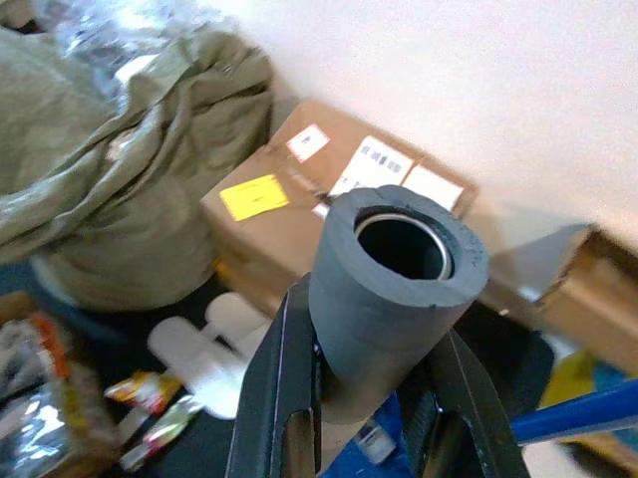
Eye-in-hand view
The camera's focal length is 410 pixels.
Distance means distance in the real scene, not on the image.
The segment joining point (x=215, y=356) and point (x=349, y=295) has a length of 82.0 centimeters.
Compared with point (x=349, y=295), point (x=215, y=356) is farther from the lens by 75.4 centimeters.
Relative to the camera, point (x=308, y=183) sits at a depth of 69.1 centimeters.
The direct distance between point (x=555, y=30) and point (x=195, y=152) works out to 53.4 centimeters.
